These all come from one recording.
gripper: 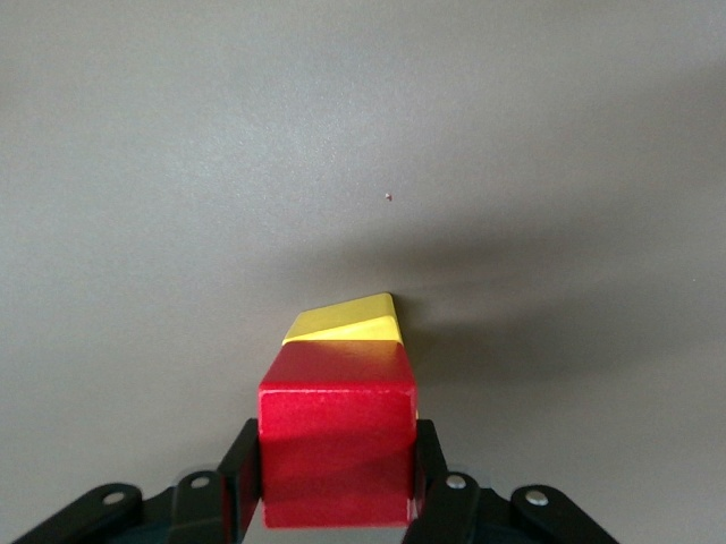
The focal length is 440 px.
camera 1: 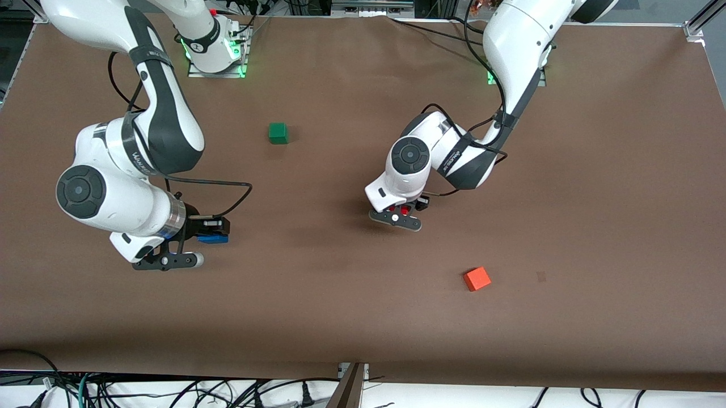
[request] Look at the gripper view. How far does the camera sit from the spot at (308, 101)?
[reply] 8 in
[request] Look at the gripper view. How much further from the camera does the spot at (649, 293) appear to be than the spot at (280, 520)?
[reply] 3 in
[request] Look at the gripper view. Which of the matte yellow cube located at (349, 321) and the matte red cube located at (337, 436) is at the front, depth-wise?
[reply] the matte red cube
